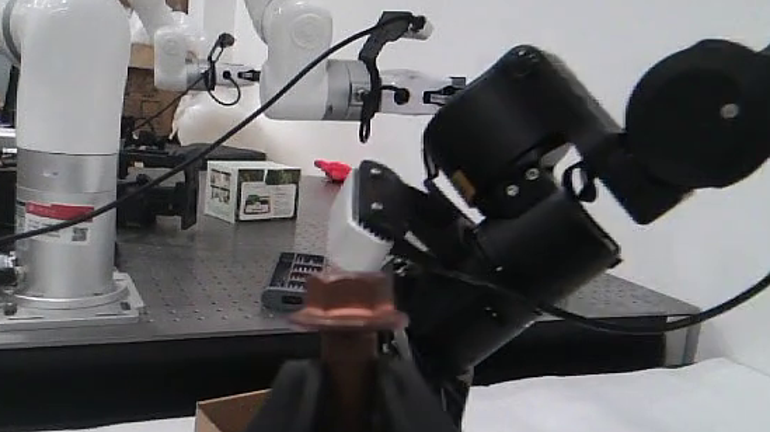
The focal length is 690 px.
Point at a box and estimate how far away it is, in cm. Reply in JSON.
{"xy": [246, 190], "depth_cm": 116.6}
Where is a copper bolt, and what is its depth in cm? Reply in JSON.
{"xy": [348, 306], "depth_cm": 10.7}
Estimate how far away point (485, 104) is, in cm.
35.1
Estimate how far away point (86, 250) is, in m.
0.672
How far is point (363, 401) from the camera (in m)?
0.107
